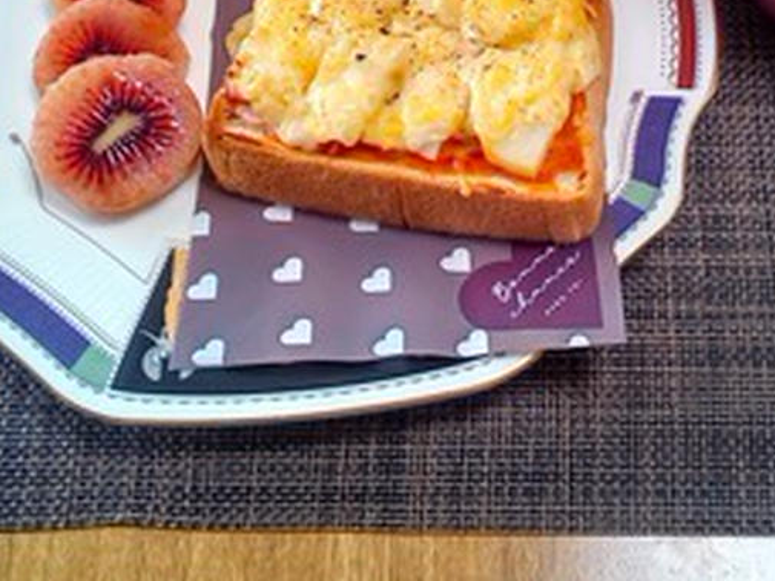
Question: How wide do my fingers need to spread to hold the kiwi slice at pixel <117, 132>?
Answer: I'd estimate 5.2 centimeters.

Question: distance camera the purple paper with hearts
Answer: It's 59.1 centimeters away.

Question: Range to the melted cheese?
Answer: About 60.1 centimeters.

